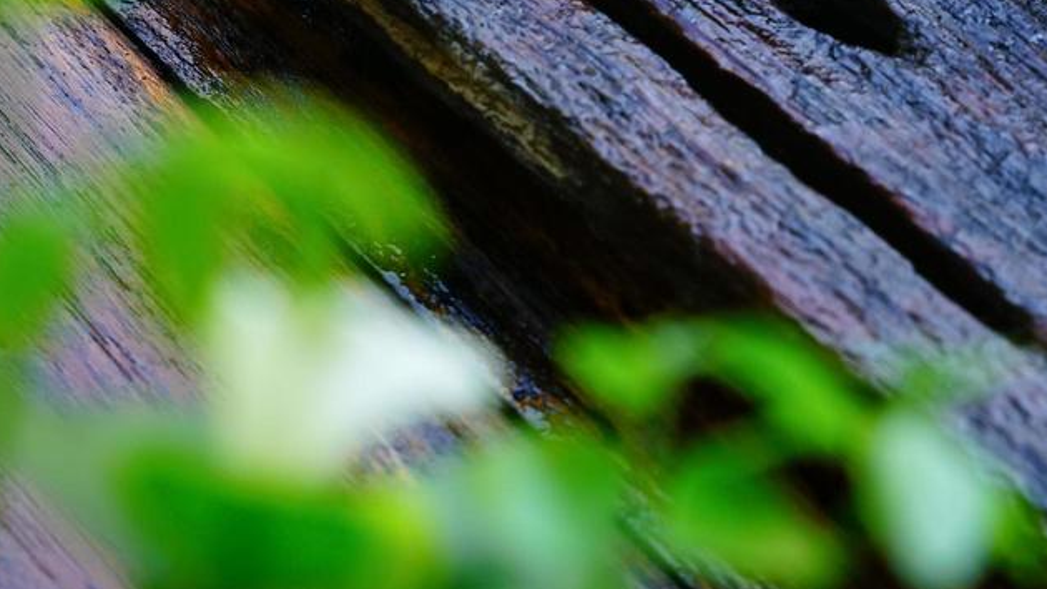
Q1. What depth does the camera see the white flower at (x=331, y=373) at? Give it in cm. Tell me briefly.
A1. Looks like 22.8 cm.

